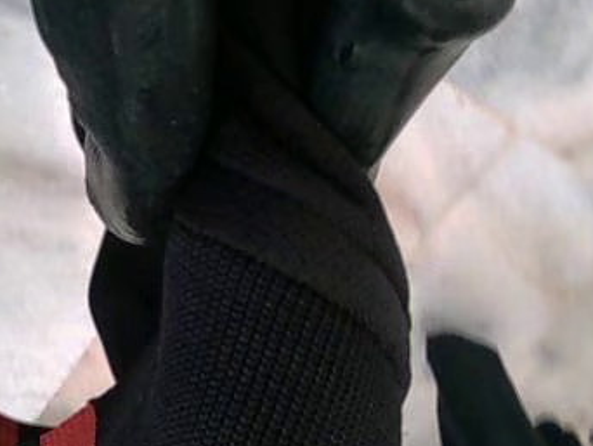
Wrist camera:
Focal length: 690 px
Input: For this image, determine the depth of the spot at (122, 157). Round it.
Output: 7 centimetres.
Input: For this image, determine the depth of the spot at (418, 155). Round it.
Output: 84 centimetres.
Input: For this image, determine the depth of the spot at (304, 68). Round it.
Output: 7 centimetres.
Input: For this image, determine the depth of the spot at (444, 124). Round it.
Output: 83 centimetres.
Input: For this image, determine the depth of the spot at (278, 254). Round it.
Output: 6 centimetres.
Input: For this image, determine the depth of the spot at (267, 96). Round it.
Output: 7 centimetres.
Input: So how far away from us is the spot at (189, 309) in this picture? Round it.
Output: 6 centimetres.
